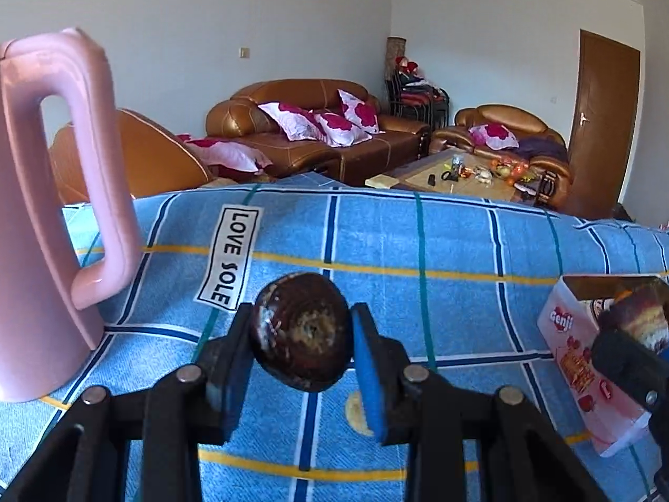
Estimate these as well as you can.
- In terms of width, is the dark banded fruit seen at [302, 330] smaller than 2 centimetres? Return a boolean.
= false
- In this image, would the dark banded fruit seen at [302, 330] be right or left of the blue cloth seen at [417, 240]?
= left
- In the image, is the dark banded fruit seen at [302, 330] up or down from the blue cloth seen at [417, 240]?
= down
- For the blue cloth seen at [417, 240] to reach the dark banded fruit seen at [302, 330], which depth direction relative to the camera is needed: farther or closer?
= closer
